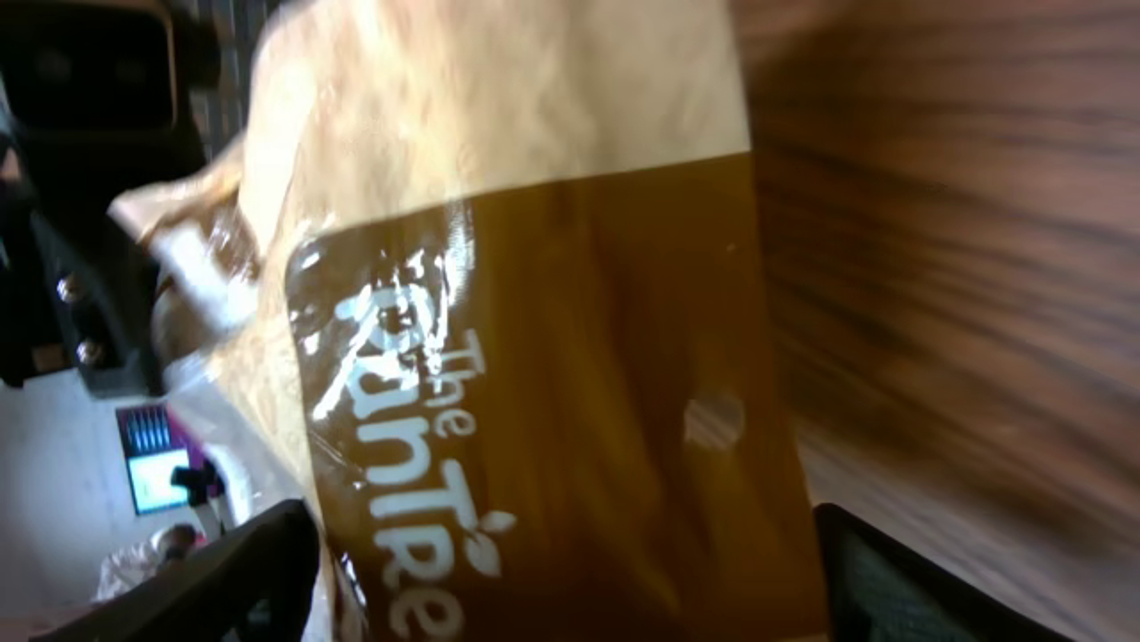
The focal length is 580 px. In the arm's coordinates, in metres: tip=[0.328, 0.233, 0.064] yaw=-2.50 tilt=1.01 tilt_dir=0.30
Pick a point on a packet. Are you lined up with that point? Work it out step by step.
Packet: at (492, 368)
Spot straight below the gripper: (563, 531)
Gap right in the picture ≈ 0.004 m
Gap up in the picture ≈ 0.030 m
Picture right, in the arm's axes = (cos(yaw), sin(yaw)) = (cos(-2.50), sin(-2.50)) = (-0.801, -0.598)
Picture up, in the arm's axes = (-sin(yaw), cos(yaw)) = (0.598, -0.801)
Move = gap right · picture right + gap up · picture up = 0.004 · (-0.801, -0.598) + 0.030 · (0.598, -0.801) = (0.015, -0.026) m
Goal = tip + move = (0.328, 0.233) + (0.015, -0.026) = (0.343, 0.207) m
Distance to move = √(0.015² + (-0.026)²) = 0.030 m
Lined up (within 0.02 m)? 0.030 ≥ 0.02, so no
